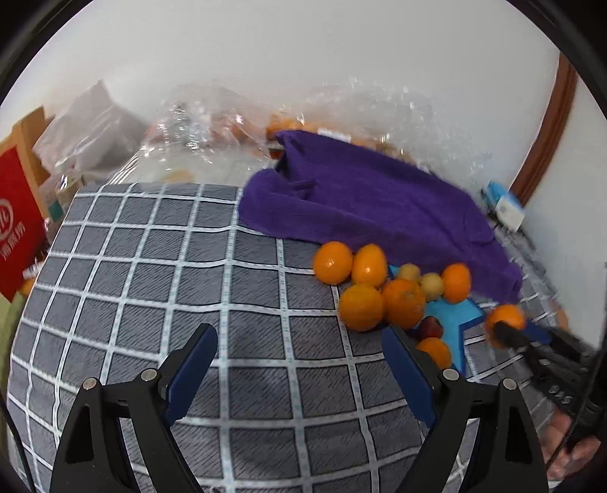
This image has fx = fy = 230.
Prompt: what is distance of the blue mat to the camera
(Unit: cm)
Response: 19.6 cm.

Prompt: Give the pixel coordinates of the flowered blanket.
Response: No flowered blanket in this image.

Prompt: What's farther from the viewpoint: the purple sweater near x=364, y=200 or the spot at pixel x=268, y=355?
Response: The purple sweater near x=364, y=200.

Prompt: What's the camera depth reading for the small red fruit? (Unit: cm)
Response: 16.2 cm.

Prompt: is there a grey checked cloth here
Yes or no?
Response: Yes.

